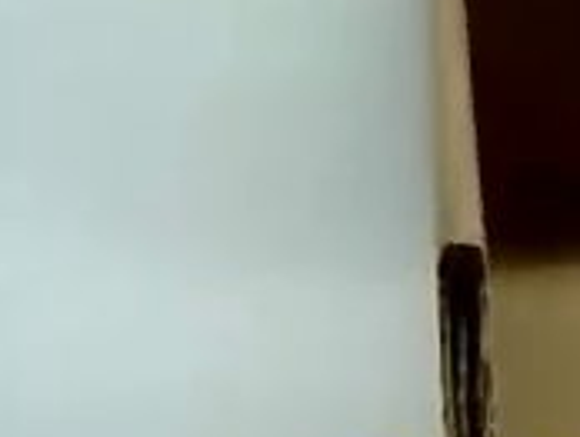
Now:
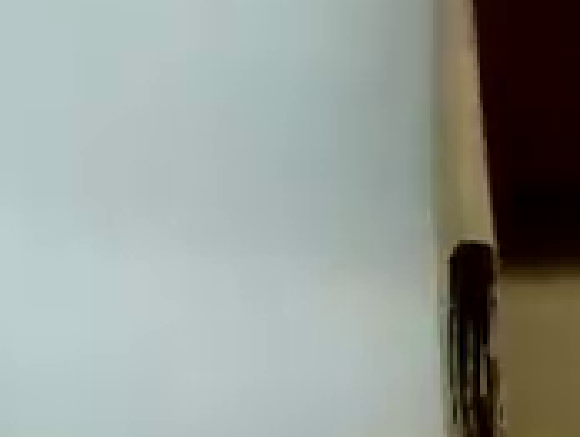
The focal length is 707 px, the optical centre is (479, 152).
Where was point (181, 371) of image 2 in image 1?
[184, 373]
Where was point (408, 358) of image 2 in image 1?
[408, 359]
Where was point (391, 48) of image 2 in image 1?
[395, 47]
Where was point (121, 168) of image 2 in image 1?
[128, 171]
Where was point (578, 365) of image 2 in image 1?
[577, 366]
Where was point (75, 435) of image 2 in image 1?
[81, 435]
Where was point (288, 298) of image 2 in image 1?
[290, 299]
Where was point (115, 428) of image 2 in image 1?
[119, 429]
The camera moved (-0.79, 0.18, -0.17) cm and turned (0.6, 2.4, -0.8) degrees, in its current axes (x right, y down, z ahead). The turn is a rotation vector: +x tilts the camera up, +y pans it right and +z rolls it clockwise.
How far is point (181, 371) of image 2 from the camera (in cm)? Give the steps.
In image 1: (184, 373)
Lens distortion: too large to triangulate
Depth ≈ 16.8 cm
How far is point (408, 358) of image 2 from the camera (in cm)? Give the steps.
In image 1: (408, 359)
Lens distortion: too large to triangulate
Depth ≈ 17.6 cm
